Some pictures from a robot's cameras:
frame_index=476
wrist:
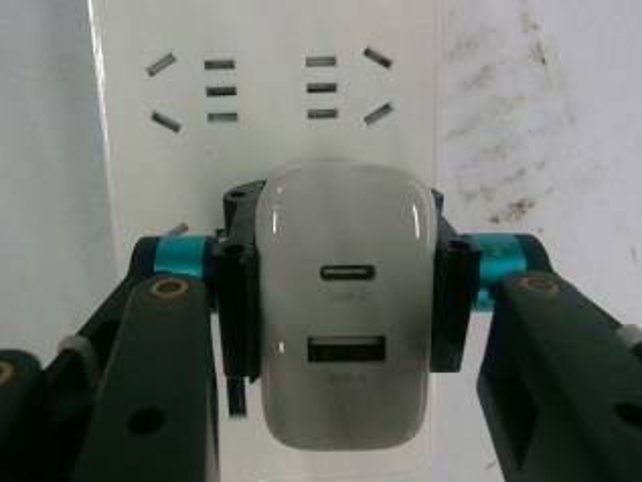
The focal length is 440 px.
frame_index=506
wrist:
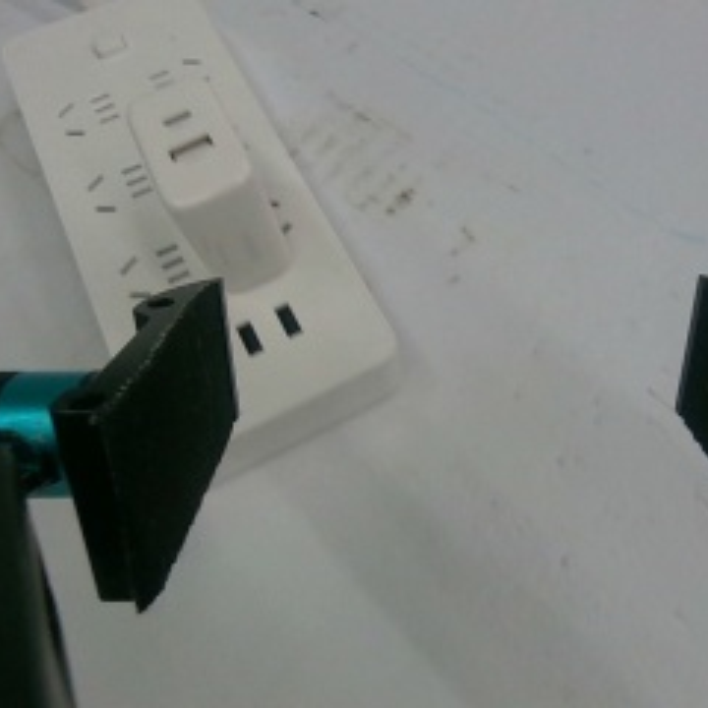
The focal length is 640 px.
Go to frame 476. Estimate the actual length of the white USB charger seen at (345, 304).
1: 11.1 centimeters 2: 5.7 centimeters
2
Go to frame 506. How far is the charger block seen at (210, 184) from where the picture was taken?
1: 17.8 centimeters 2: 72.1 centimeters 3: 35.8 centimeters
1
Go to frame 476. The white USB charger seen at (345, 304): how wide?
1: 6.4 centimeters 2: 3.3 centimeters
2
